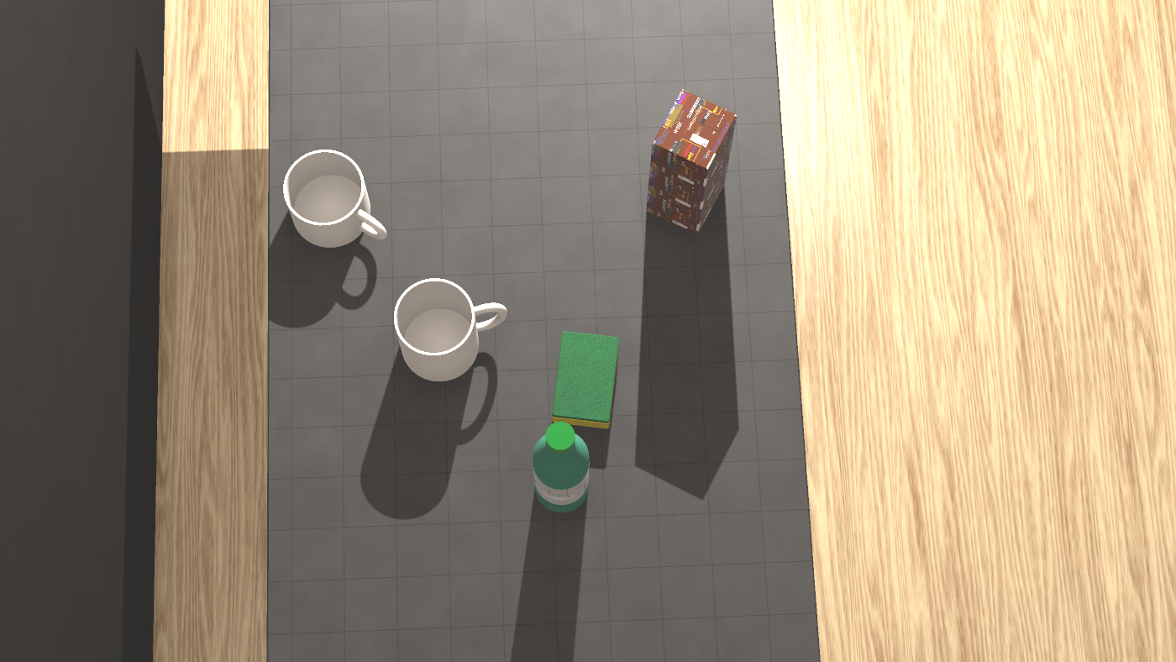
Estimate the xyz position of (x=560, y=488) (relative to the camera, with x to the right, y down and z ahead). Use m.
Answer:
(-0.029, 0.168, 2.303)

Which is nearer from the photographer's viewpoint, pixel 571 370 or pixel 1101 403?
pixel 571 370

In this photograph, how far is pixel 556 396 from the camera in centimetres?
242.4

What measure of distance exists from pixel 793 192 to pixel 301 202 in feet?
3.129

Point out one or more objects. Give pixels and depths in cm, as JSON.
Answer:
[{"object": "bottle", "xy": [561, 469], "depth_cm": 226.2}, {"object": "mug", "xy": [329, 199], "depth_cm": 252.2}]

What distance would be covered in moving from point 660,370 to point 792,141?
0.877 m

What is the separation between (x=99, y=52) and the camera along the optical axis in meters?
2.807

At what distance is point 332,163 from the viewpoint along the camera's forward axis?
2495 millimetres

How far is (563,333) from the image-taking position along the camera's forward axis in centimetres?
244.6

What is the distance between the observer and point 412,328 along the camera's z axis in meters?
2.477

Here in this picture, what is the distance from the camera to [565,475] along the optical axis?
89.51 inches

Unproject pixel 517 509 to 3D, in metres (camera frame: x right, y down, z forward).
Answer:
(-0.079, 0.200, 2.419)

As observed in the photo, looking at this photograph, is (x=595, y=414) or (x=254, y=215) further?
(x=254, y=215)

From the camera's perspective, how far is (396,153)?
8.346ft

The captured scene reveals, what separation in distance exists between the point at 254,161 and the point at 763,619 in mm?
1237

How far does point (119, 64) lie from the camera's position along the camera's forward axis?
2.938 meters

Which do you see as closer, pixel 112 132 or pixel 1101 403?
pixel 112 132

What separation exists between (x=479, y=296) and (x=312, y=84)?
1.093ft
